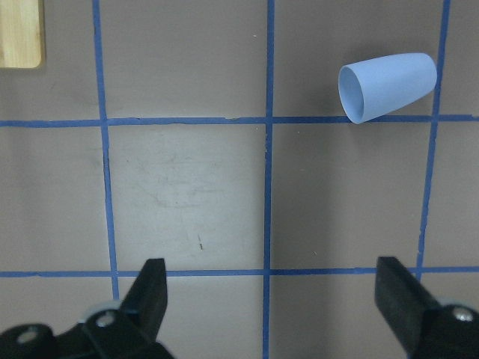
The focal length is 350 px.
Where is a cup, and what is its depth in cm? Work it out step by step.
Pixel: (376, 86)
Opposite edges: (340, 97), (436, 73)
Size in pixels = √((436 − 340)² + (97 − 73)²) = 99 px
Actual size ≈ 12.1 cm
Depth = focal length × actual size ÷ size in pixels = 350 × 12.1 ÷ 99 = 42.8 cm
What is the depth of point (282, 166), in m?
0.502
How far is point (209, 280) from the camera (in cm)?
52.4
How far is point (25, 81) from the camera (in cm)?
47.7
